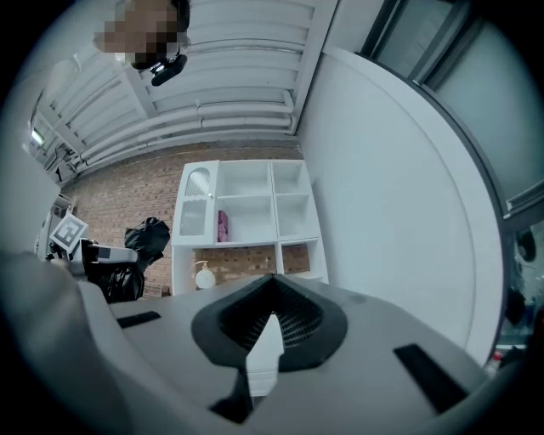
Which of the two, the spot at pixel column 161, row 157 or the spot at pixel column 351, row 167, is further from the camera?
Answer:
The spot at pixel column 161, row 157
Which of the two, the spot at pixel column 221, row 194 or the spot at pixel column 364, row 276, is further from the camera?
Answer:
The spot at pixel column 221, row 194
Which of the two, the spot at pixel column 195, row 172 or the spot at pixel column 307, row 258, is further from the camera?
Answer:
The spot at pixel column 307, row 258
